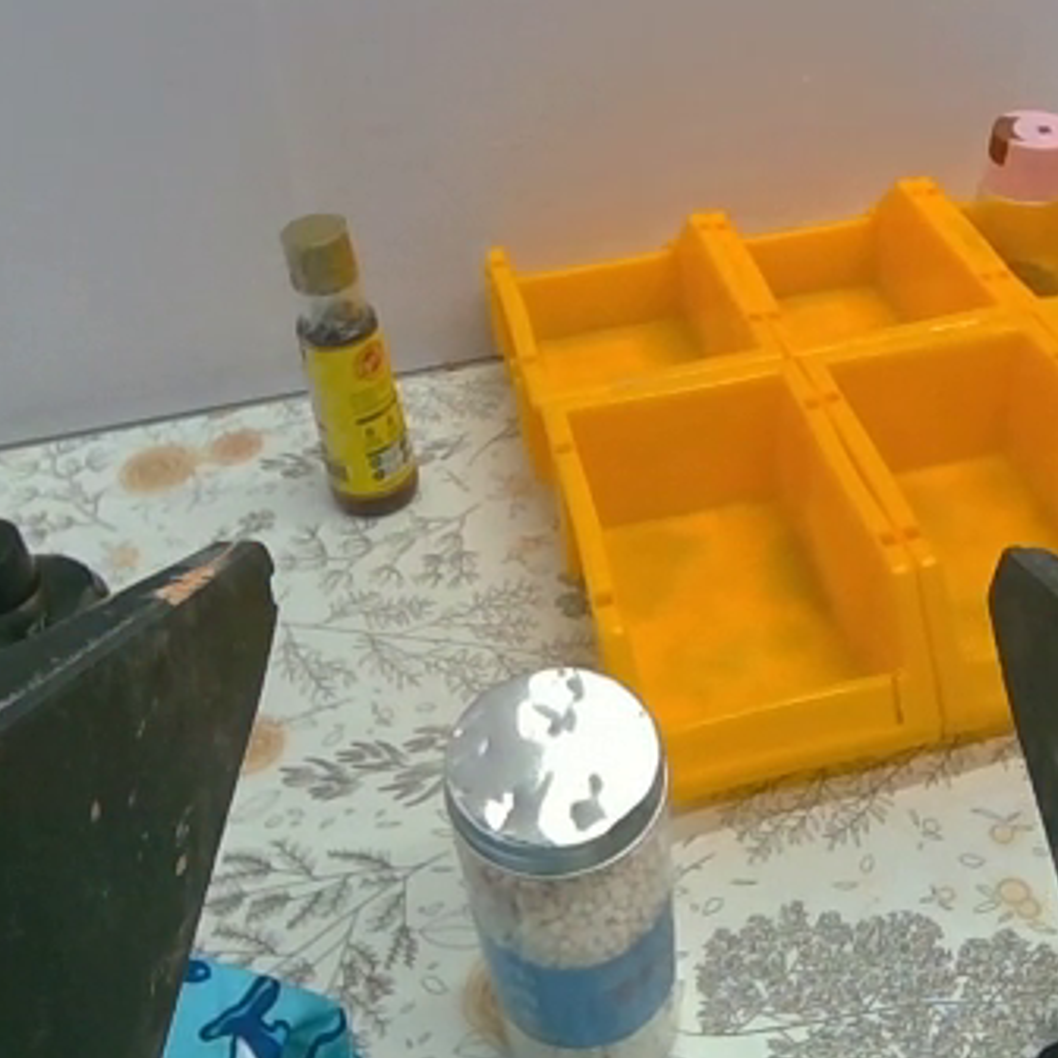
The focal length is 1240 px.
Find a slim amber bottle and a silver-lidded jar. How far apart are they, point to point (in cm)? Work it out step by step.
Slim amber bottle: at (369, 461), depth ≈ 59.1 cm
Silver-lidded jar: at (552, 769), depth ≈ 31.7 cm
Difference in the image plane ≈ 12.9 cm
Depth difference = 59.1 - 31.7 = 27.4 cm
Total distance = sqrt(difference in the image plane^2 + depth difference^2) = sqrt(12.9^2 + 27.4^2) = 30.3 cm
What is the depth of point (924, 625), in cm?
46.3
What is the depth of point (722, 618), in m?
0.547
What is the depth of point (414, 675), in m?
0.534
